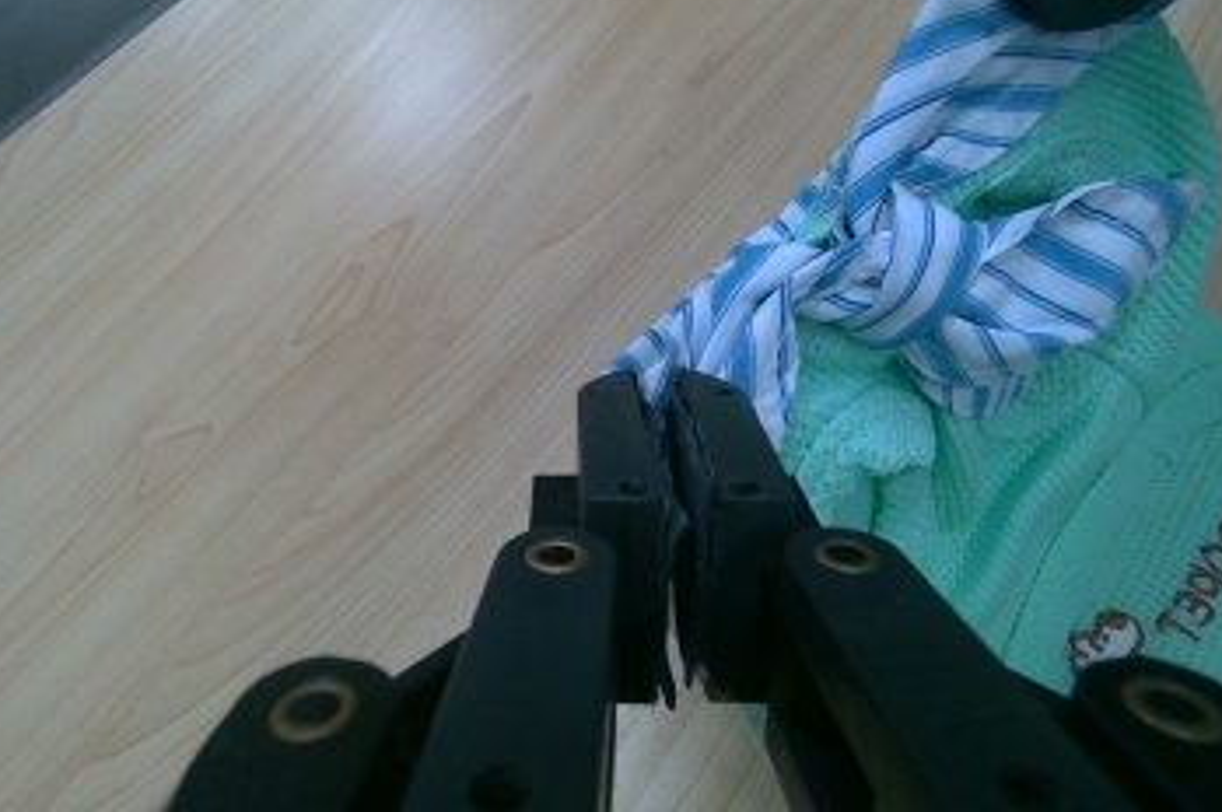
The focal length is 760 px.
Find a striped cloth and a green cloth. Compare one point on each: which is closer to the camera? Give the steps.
Striped cloth: at (975, 295), depth ≈ 10.5 cm
Green cloth: at (1185, 393), depth ≈ 21.0 cm
Depths: 10.5 < 21.0
Closer: striped cloth
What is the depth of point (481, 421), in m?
0.23
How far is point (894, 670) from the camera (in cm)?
5.5
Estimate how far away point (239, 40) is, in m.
0.33
